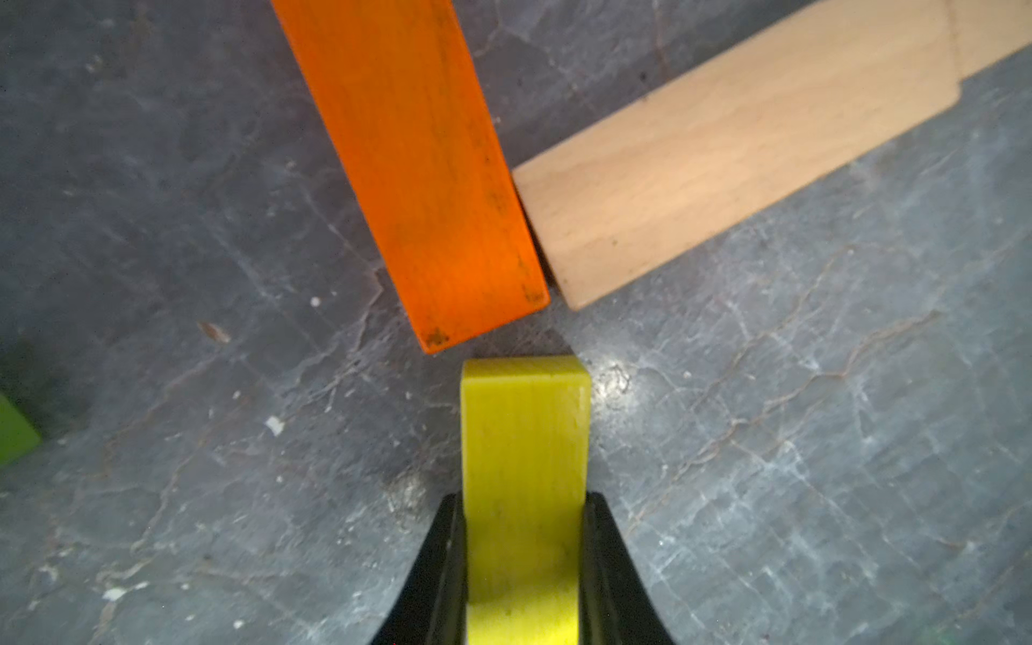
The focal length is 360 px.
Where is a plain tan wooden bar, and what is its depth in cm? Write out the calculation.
Location: (726, 156)
Edge pixels: (707, 62), (781, 198)
Size in the image = √((781 - 707)² + (198 - 62)²) = 155 px
Actual size ≈ 3.0 cm
Depth = focal length · actual size / size in the image = 360 · 3.0 / 155 = 7.0 cm
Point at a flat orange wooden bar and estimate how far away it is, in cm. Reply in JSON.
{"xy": [413, 167], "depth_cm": 6.7}
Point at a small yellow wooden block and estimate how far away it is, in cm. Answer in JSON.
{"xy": [524, 435], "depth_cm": 7.7}
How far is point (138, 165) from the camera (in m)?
0.075
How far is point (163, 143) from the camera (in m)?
0.074
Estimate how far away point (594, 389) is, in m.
0.095
